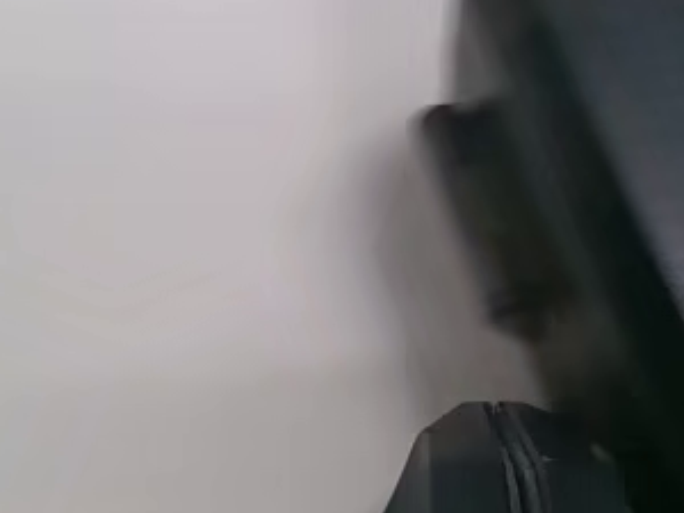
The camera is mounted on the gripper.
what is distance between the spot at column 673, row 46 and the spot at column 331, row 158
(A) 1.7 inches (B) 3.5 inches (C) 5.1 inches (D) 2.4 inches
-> (A) 1.7 inches
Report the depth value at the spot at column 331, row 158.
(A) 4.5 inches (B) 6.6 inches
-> (A) 4.5 inches
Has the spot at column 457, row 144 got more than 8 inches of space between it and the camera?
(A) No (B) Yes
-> (A) No
